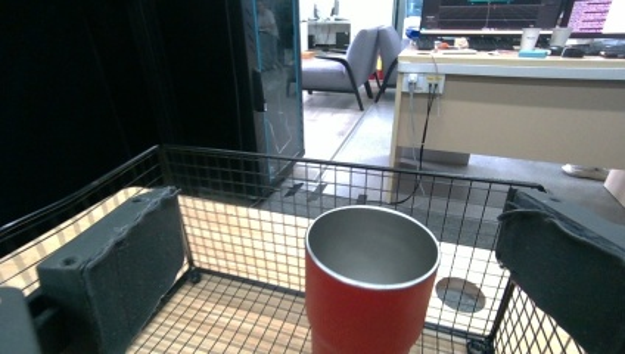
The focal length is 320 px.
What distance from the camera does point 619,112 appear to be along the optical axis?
3.980 ft

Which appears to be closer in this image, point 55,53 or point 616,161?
point 55,53

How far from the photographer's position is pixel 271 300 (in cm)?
34.8

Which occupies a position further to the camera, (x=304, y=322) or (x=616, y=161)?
(x=616, y=161)

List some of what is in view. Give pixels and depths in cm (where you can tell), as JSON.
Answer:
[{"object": "red metal cup", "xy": [372, 288], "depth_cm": 16.9}, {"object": "office desk", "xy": [509, 111], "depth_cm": 132.4}, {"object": "chair", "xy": [347, 67], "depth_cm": 319.7}, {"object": "black wire basket", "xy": [243, 183]}]

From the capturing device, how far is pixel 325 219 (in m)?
0.235

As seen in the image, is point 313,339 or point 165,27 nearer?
point 313,339

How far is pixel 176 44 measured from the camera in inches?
51.41

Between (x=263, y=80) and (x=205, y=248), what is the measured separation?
1213 mm

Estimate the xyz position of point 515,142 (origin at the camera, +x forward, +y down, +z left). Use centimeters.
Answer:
(137.1, -15.4, -88.1)

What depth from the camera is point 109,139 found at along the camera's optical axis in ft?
4.062

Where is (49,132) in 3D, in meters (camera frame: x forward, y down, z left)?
(1.029, -0.149, 0.849)

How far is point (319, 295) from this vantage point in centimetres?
19.3

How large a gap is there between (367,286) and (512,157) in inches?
59.38

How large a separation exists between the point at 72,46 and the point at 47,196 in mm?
512

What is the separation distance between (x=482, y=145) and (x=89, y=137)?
159.5 centimetres

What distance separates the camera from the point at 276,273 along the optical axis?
1.278ft

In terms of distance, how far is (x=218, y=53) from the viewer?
128.1cm
